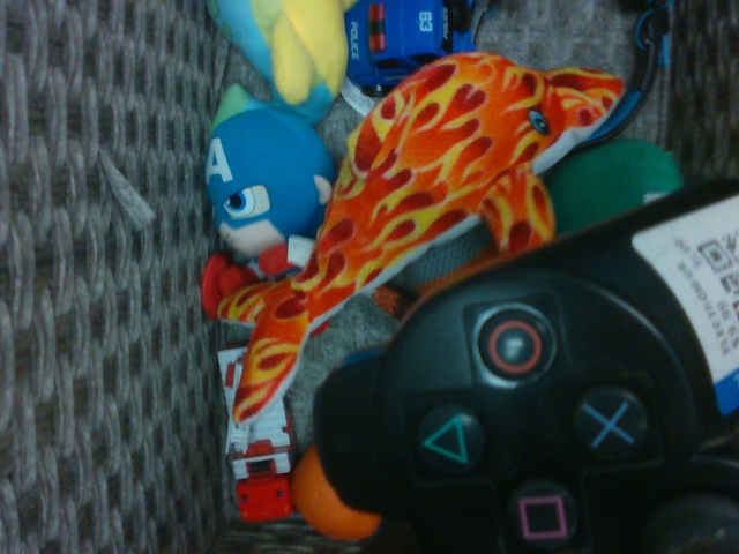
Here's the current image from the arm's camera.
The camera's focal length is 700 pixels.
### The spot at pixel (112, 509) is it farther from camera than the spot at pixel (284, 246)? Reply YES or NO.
NO

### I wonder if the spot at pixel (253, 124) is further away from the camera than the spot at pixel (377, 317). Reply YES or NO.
NO

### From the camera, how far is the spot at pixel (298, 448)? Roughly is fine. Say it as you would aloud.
fifty-four centimetres

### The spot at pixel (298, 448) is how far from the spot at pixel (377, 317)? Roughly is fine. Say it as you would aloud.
twelve centimetres

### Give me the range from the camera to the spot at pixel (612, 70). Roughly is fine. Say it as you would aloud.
fifty-one centimetres

